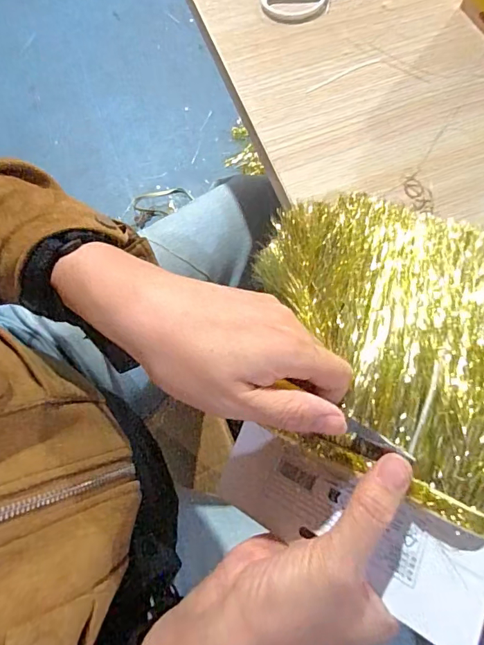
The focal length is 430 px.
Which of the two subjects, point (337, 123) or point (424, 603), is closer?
point (424, 603)

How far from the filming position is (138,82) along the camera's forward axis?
1294 mm

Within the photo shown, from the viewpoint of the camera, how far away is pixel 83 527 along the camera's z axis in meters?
0.25

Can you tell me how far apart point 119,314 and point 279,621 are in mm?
167

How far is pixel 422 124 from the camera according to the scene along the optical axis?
364 mm

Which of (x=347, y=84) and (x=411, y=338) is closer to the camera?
(x=411, y=338)

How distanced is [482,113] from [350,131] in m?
0.12

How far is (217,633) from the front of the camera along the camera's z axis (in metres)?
0.23

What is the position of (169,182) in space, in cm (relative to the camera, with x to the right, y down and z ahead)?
(-20.3, -40.1, 118.8)

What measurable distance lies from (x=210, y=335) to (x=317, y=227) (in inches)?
5.89

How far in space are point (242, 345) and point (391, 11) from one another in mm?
403

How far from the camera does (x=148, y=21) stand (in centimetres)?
130.7

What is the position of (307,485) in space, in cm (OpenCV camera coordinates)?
(4.2, 9.9, 28.5)

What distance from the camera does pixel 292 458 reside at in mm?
295

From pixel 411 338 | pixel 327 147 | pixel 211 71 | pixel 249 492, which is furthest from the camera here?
pixel 211 71

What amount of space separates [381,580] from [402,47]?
17.15 inches

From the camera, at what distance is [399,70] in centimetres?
38.2

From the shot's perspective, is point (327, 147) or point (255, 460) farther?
point (327, 147)

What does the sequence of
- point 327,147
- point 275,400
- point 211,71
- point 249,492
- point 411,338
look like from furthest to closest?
point 211,71, point 327,147, point 249,492, point 411,338, point 275,400

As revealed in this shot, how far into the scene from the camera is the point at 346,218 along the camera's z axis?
1.023ft

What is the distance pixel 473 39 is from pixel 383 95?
126mm

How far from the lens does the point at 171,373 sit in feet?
0.76

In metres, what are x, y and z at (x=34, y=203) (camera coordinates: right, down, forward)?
(-0.133, -0.079, 0.276)
